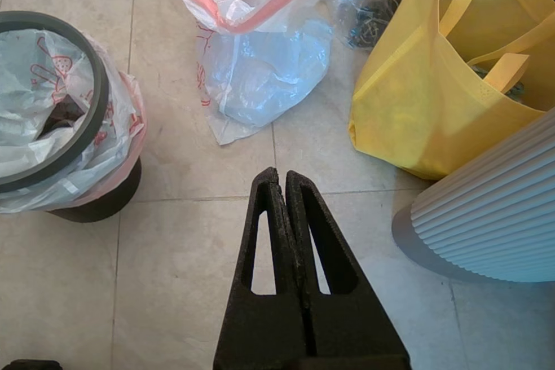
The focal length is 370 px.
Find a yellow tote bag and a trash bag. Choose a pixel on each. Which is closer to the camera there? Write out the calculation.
Yellow tote bag: pixel (432, 114), depth ≈ 53.3 cm
Trash bag: pixel (272, 43), depth ≈ 62.2 cm
Compare the depths: 53.3 < 62.2
Closer to the camera: yellow tote bag
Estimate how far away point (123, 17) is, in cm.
87.9
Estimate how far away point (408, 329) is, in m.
0.63
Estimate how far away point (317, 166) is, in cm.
72.6
